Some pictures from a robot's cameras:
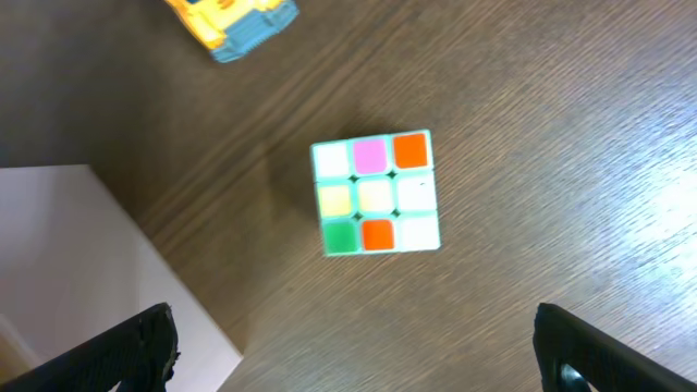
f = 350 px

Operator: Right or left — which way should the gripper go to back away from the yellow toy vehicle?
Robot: right
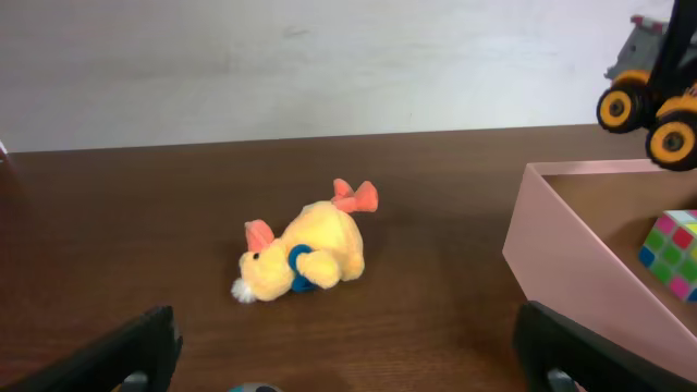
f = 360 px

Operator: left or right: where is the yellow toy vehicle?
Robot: right
